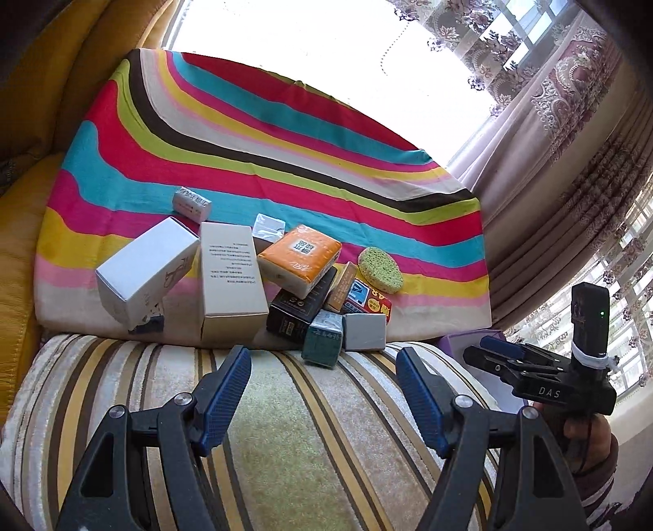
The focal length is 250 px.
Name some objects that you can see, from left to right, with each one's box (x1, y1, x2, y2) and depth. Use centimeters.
colorful striped cloth: [35, 49, 491, 345], 44.3 cm
small white box: [96, 217, 199, 330], 12.7 cm
small white box: [172, 187, 212, 224], 23.9 cm
beige cardboard box: [200, 222, 268, 348], 17.1 cm
small white box: [252, 213, 285, 254], 24.4 cm
orange tissue pack: [258, 225, 342, 299], 20.6 cm
black box: [266, 267, 337, 344], 20.6 cm
dark green box: [302, 310, 344, 368], 18.1 cm
brown box: [324, 262, 358, 313], 25.8 cm
red yellow box: [342, 278, 392, 323], 27.7 cm
small white box: [344, 313, 386, 351], 22.4 cm
green round sponge: [358, 247, 403, 294], 35.0 cm
purple box: [436, 329, 528, 413], 37.4 cm

